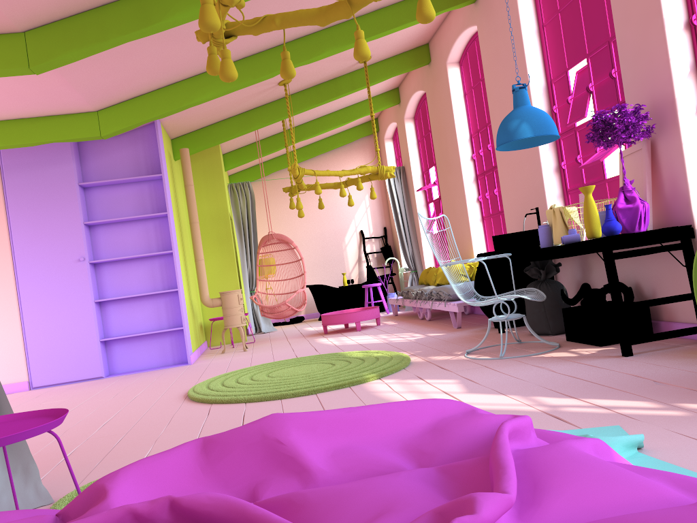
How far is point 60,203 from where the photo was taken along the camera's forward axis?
7.14 meters

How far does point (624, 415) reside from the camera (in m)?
2.73

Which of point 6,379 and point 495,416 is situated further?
point 6,379

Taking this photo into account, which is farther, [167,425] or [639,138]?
[639,138]

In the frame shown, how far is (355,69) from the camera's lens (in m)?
8.92

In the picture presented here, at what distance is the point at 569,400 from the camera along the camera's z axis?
3.14 meters

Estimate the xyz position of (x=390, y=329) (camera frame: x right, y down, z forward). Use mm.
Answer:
(563, 826, 8119)

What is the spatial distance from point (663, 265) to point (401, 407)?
379 centimetres

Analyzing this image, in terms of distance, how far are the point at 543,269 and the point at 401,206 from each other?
19.1 feet

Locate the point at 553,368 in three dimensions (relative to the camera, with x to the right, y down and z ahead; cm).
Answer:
(136, 66, 400)

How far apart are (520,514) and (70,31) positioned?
189 inches

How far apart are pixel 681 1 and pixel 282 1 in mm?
3394

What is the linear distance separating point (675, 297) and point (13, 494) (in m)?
4.02

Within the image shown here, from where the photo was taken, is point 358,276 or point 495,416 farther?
point 358,276

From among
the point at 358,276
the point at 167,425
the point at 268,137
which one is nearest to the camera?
the point at 167,425

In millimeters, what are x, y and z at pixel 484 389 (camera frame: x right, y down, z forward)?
(826, 734, 3673)

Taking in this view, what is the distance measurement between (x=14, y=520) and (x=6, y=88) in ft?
17.5

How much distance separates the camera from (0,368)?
701 cm

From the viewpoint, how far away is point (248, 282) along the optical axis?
1084 cm

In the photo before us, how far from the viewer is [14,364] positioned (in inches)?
277

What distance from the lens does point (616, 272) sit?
4.08 m

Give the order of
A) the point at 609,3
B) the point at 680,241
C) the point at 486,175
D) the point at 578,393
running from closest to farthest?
the point at 578,393 < the point at 680,241 < the point at 609,3 < the point at 486,175

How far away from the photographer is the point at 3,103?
586cm
